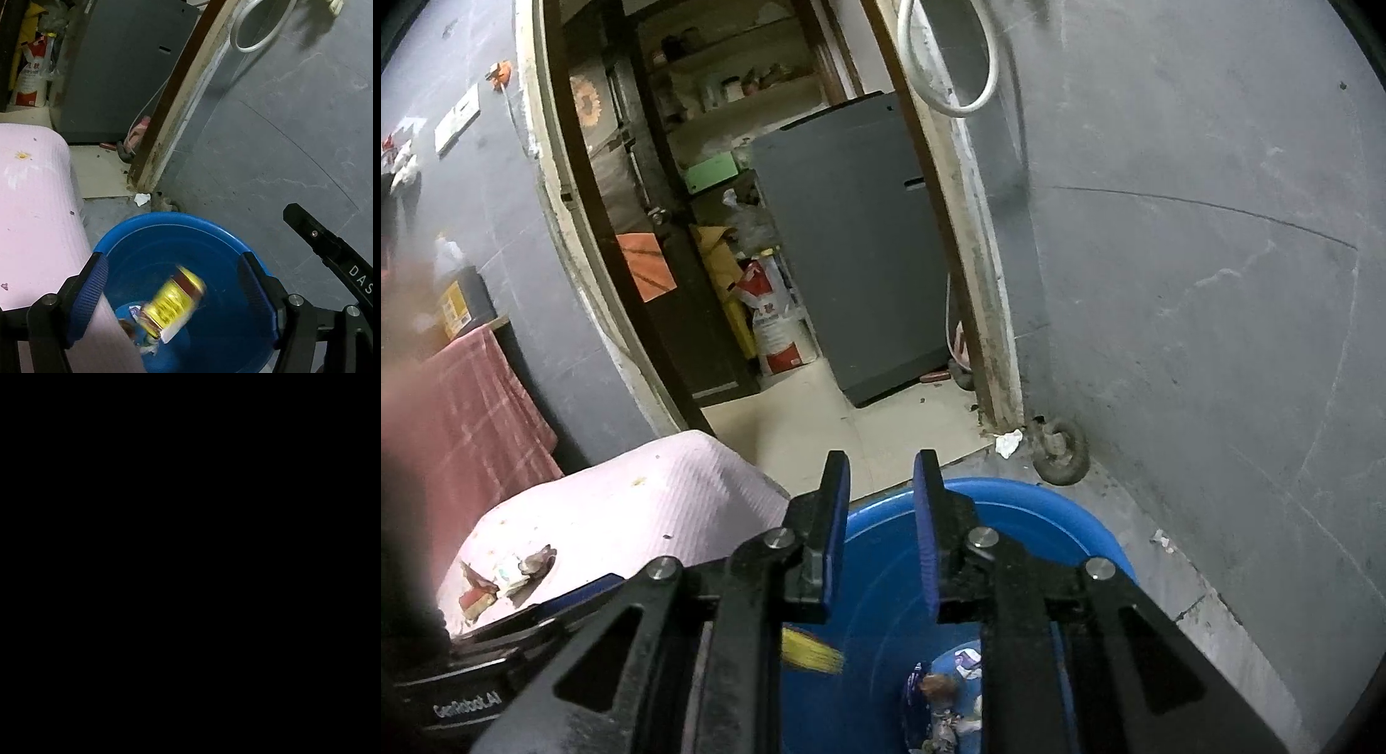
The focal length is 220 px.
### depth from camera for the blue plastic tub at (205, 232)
Roughly 14.2 inches

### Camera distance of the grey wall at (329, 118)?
Roughly 19.2 inches

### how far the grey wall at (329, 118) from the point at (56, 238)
Roughly 25.3 inches

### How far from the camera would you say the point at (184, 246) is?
Roughly 14.6 inches

